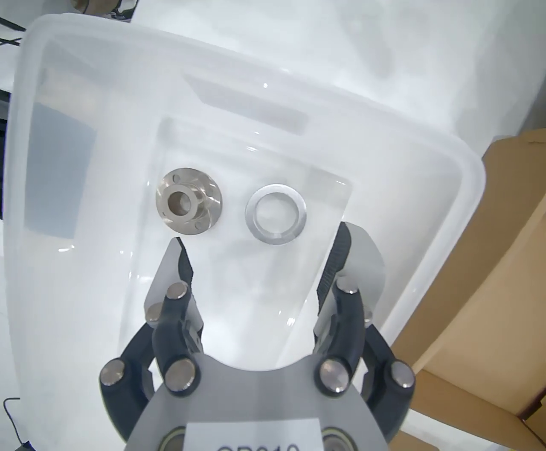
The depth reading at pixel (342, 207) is 17.4 cm.
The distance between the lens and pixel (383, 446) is 4.4 cm.
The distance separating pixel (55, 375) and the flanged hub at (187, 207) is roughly 30.1 cm.
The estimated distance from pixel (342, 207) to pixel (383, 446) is 15.0 cm.
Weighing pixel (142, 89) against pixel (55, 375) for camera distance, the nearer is pixel (142, 89).
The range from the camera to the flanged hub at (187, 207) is 16.9 cm.
